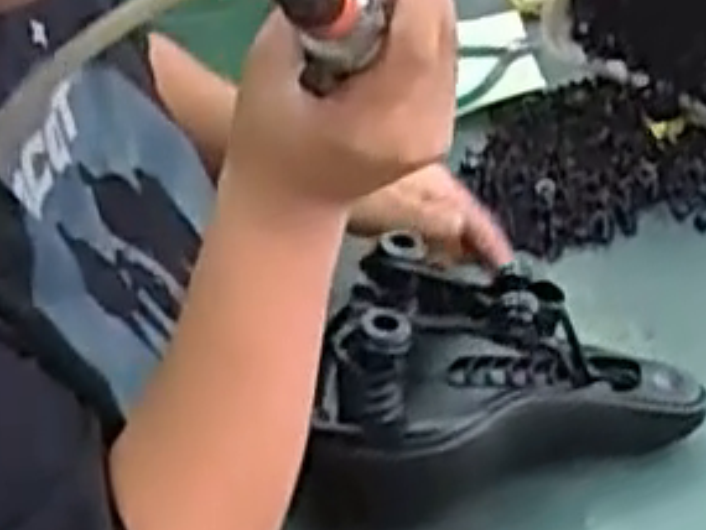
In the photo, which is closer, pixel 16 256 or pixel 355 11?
pixel 355 11

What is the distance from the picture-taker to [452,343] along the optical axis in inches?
36.22

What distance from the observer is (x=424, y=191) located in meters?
0.995

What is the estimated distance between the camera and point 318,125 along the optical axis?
2.217 feet

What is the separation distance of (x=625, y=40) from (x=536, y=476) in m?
0.462

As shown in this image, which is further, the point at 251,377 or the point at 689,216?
the point at 689,216

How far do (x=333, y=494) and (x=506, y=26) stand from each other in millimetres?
616

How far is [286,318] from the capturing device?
76.3cm

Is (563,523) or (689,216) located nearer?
(563,523)

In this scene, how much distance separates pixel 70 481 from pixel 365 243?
1.067 feet

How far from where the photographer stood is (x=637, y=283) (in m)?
1.081

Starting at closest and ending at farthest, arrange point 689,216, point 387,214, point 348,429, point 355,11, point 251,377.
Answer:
point 355,11 < point 251,377 < point 348,429 < point 387,214 < point 689,216

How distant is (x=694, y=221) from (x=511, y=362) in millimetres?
270

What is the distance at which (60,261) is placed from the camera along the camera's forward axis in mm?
884

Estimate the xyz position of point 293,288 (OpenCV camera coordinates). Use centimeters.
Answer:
(-2.9, 1.2, 75.5)

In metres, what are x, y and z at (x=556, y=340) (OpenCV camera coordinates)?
(0.125, 0.047, 0.916)

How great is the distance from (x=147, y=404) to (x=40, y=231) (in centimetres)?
11.3

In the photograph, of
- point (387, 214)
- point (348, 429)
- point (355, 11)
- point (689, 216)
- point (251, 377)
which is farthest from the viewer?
point (689, 216)

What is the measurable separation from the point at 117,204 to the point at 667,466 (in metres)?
0.378

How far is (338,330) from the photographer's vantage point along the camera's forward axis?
90.9 cm

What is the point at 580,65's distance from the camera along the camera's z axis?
1.262 meters

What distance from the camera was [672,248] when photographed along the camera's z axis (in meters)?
1.112

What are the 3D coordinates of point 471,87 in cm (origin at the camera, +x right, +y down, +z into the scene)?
(10.5, -15.7, 132.0)
